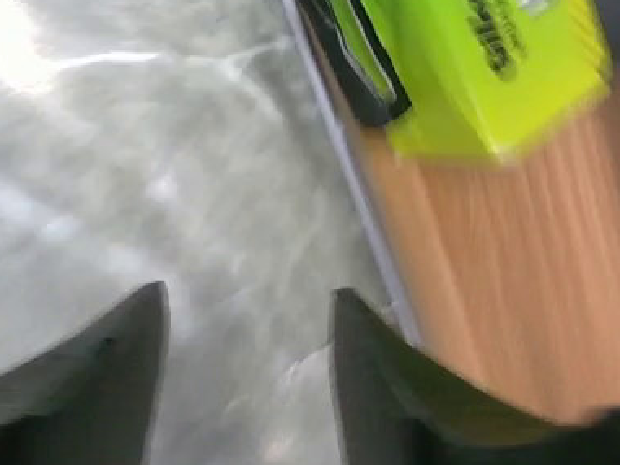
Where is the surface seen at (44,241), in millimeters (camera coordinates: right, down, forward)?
(-80, 3, 189)

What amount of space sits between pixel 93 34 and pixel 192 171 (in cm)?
5.2

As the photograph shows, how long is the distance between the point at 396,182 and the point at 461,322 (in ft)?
0.206

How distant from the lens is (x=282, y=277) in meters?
0.227

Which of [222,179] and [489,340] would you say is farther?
[489,340]

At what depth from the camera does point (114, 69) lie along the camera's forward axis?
19.1 cm

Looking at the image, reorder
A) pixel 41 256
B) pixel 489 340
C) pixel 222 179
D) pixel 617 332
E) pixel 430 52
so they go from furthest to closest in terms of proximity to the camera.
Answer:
pixel 617 332, pixel 489 340, pixel 222 179, pixel 41 256, pixel 430 52

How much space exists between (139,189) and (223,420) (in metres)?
0.087

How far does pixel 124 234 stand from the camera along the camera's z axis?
0.200 meters

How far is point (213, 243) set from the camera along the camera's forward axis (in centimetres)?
21.3

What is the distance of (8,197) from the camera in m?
0.183

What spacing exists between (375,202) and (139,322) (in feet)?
0.443

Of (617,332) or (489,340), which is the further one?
(617,332)

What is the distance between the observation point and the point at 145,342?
0.416 feet

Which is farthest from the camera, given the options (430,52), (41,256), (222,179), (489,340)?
(489,340)

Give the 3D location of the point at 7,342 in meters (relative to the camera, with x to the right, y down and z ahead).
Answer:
(-0.092, 0.033, 0.188)

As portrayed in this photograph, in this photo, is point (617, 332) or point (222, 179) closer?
point (222, 179)

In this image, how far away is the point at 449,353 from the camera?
0.818 ft

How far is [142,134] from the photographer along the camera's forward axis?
0.649 ft

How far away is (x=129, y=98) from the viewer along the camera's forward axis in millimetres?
195

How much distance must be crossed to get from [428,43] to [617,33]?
63mm

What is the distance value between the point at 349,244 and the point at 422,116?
6.5cm

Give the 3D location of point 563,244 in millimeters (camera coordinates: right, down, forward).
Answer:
(103, 5, 268)
